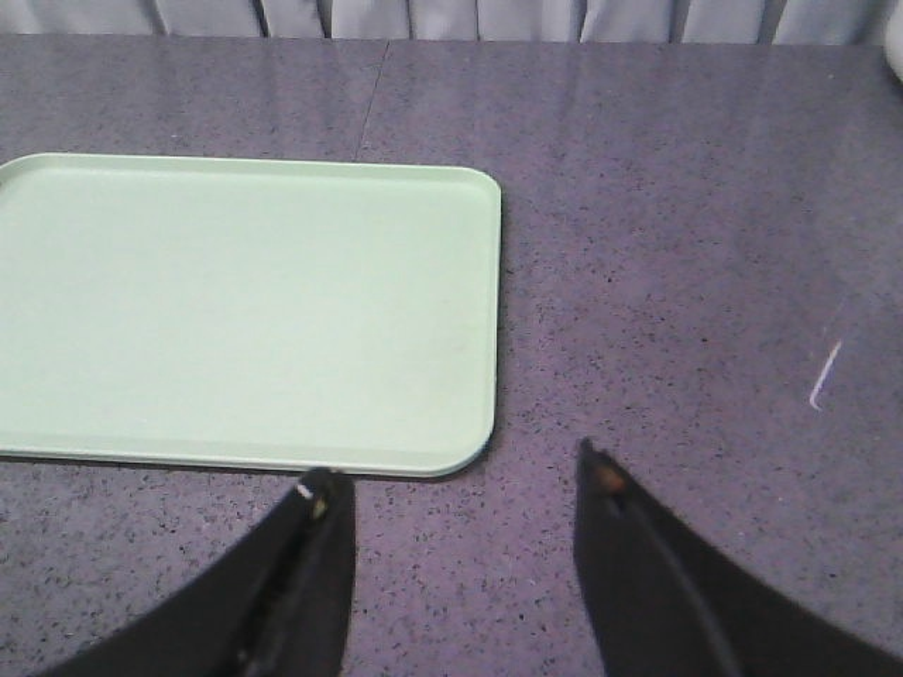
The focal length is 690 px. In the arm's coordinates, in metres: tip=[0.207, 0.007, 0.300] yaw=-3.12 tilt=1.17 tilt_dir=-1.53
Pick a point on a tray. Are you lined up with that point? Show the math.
Tray: pixel (240, 313)
Where the gripper would land, going straight down: below the image
Offset right in the image: about -0.137 m
Offset up in the image: about 0.242 m
Image right, in the arm's axes = (cos(yaw), sin(yaw)) = (cos(-3.12), sin(-3.12)) = (-1.000, -0.022)
Image up, in the arm's axes = (-sin(yaw), cos(yaw)) = (0.022, -1.000)
Move = offset right * image right + offset up * image up = -0.137 * (-1.000, -0.022) + 0.242 * (0.022, -1.000) = (0.142, -0.239) m
Goal = tip + move = (0.207, 0.007) + (0.142, -0.239) = (0.349, -0.232) m
Length of the move = sqrt(0.142^2 + (-0.239)^2) = 0.278 m
Lined up (within 0.02 m)? 0.278 >= 0.02, so no
